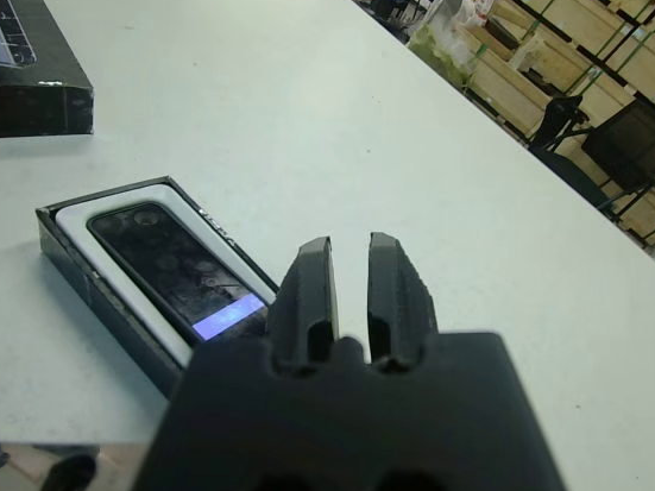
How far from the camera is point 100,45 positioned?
0.239 meters

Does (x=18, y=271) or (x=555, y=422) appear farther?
(x=555, y=422)

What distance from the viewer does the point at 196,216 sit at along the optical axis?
0.151 m

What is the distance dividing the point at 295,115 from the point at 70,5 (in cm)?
16.6

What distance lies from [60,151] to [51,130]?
12 mm

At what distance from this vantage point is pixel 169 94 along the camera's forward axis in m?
0.237

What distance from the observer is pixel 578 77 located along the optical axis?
97.17 inches

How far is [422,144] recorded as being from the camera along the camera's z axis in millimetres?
366

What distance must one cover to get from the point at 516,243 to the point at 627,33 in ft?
9.760

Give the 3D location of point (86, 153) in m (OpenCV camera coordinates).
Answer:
(-0.114, -0.043, 0.178)

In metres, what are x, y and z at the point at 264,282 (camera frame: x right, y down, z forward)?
(-0.025, 0.015, 0.144)

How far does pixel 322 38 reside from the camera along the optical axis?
0.441m

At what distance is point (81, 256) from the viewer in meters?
0.122

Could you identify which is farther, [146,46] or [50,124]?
[146,46]

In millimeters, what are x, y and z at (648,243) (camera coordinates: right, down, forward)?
(2206, -20, 2243)

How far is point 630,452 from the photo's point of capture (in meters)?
0.200

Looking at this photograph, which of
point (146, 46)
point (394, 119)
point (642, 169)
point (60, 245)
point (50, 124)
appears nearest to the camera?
point (60, 245)

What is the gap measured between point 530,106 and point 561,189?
93.24 inches

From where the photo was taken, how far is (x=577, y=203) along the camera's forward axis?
1.567 feet

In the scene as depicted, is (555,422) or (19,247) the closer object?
(19,247)

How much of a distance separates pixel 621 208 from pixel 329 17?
240.7cm

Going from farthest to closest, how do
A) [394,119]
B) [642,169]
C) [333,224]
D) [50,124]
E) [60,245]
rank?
[642,169] → [394,119] → [333,224] → [50,124] → [60,245]
